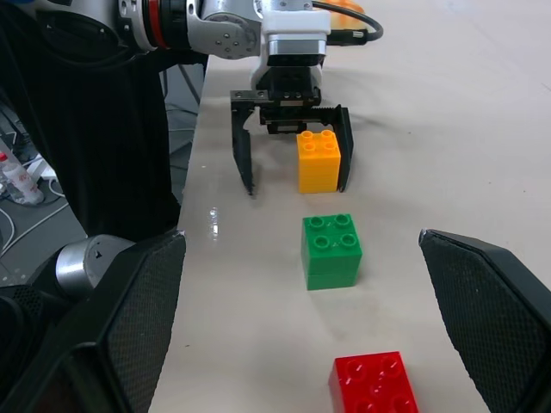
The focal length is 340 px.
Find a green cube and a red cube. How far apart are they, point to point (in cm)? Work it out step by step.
Green cube: pixel (331, 249), depth ~ 19.5 cm
Red cube: pixel (374, 385), depth ~ 14.5 cm
Offset in the image plane ~ 5.3 cm
Depth offset = 19.5 - 14.5 = 5.0 cm
Total distance = sqrt(offset in the image plane**2 + depth offset**2) = sqrt(5.3**2 + 5.0**2) = 7.3 cm
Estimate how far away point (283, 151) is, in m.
0.308
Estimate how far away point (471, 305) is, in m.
0.077
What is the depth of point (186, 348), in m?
0.194
